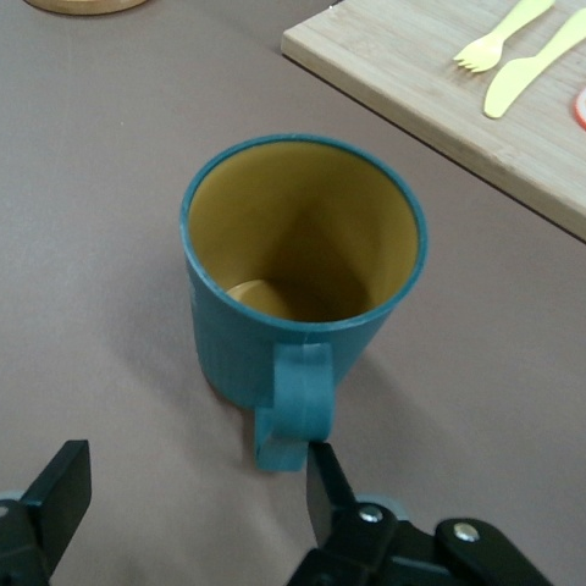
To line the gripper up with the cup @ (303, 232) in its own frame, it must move 8.7 cm up.
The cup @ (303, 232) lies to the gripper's right.
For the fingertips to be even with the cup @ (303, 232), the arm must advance 5.2 cm.
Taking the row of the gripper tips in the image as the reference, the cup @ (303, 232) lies above it.
